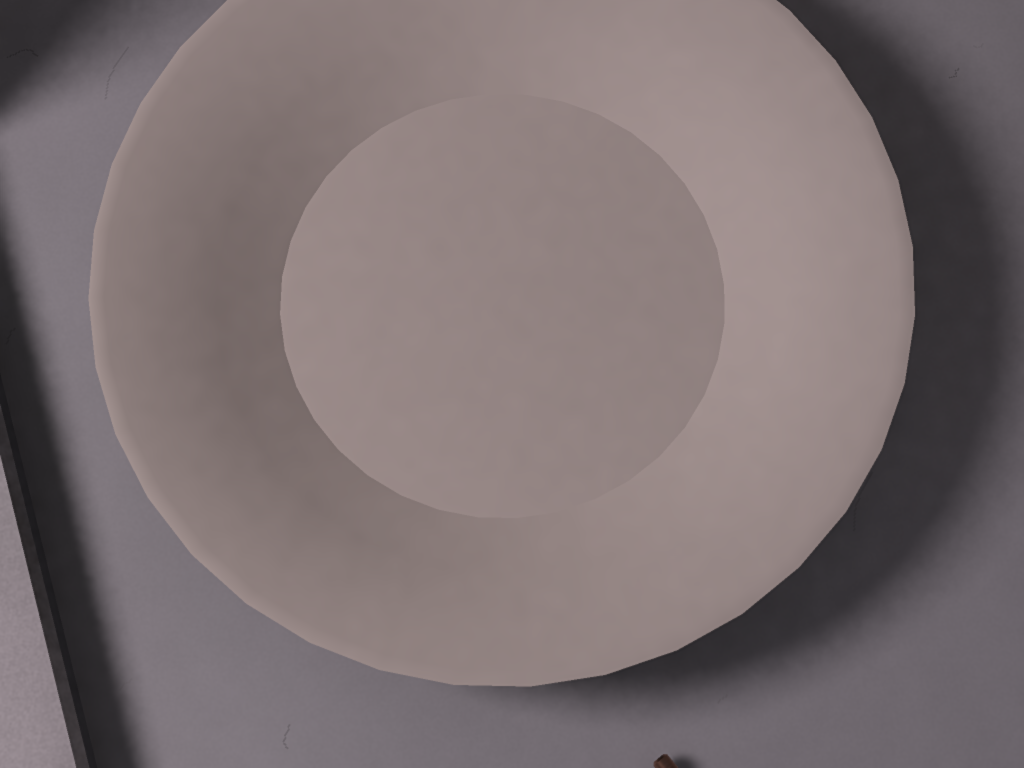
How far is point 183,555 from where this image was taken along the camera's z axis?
1.287 ft

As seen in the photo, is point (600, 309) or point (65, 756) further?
point (600, 309)

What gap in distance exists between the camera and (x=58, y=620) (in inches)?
15.13

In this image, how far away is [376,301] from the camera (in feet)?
1.32

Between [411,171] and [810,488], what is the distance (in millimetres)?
106

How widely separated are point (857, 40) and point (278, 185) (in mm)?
127

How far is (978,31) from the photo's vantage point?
1.384 ft

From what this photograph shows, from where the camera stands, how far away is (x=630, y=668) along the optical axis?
38.6cm

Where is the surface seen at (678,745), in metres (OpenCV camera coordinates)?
(0.032, 0.070, 0.383)

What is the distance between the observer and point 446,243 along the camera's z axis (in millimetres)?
405

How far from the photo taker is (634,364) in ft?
1.31

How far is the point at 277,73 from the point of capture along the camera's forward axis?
0.40m

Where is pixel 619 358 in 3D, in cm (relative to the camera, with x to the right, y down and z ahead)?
(2.2, -0.5, 39.9)

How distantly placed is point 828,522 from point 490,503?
0.07 metres

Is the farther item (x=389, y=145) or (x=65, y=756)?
(x=389, y=145)
